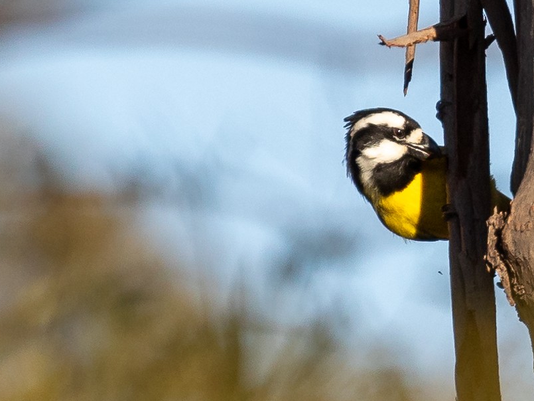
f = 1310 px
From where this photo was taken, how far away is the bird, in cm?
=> about 43.9 cm
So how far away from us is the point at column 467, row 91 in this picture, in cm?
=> about 32.8 cm
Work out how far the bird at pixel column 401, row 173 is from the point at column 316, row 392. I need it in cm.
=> about 11.4 cm
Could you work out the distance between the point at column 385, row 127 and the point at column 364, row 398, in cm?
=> about 12.2 cm
